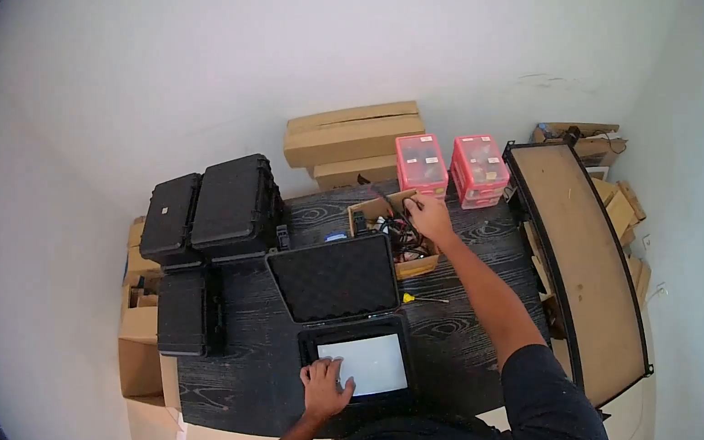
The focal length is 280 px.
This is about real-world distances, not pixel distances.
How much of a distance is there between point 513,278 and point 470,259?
0.37m

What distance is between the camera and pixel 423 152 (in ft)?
2.73

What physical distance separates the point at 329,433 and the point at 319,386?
196 millimetres

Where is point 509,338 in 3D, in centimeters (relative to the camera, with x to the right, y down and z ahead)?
(25.5, 19.8, 37.3)

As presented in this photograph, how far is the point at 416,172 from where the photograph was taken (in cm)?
76.7

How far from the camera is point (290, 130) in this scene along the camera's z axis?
3.717 ft

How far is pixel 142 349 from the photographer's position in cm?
93.5

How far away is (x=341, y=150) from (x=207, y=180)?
1.756 feet

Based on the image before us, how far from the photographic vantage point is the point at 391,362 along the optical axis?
617 millimetres

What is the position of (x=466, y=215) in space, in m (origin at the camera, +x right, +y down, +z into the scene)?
(0.363, -0.013, 0.837)

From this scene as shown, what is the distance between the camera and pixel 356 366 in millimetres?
626

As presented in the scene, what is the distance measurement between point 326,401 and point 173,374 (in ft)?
2.01

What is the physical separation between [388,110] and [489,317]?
93.8 centimetres

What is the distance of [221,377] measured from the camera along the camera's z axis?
0.68 m

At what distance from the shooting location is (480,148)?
767 mm

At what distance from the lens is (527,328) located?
0.36m

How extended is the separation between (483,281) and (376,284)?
0.24 meters

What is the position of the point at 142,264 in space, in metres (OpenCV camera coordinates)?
(-1.373, 0.299, 1.422)
